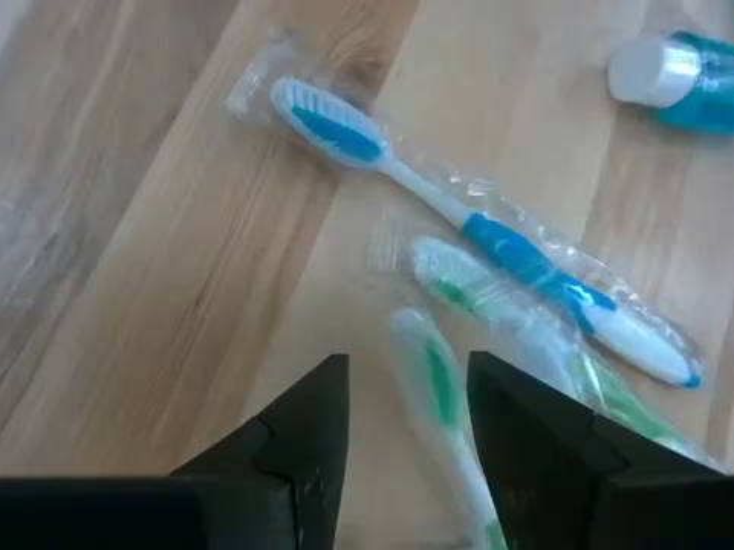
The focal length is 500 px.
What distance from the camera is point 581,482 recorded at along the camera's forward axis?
6.1 cm

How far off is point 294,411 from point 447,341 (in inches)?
3.12

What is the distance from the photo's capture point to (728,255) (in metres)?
0.211

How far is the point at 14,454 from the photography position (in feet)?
0.325

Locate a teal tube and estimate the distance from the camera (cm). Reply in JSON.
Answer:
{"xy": [710, 84], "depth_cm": 17.9}

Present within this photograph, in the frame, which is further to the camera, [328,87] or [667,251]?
[667,251]

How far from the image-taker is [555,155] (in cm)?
17.0

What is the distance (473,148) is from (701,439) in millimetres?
152

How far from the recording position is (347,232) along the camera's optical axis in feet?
0.441

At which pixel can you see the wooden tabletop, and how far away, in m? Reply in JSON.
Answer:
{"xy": [58, 229], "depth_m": 0.105}

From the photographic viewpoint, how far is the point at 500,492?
87mm

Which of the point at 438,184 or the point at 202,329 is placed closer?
the point at 202,329

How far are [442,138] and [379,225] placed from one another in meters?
0.035

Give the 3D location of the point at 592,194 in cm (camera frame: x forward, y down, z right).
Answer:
(17.7, -2.9, 8.1)

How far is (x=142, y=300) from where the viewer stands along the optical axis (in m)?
0.111

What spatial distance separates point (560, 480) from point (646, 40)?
0.167 metres

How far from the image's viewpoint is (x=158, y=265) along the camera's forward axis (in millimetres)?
113

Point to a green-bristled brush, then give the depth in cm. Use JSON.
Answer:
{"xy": [435, 381], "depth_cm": 14.3}

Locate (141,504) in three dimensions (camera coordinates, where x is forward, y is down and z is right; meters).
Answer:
(0.034, 0.016, -0.016)

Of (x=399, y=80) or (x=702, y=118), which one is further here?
(x=702, y=118)
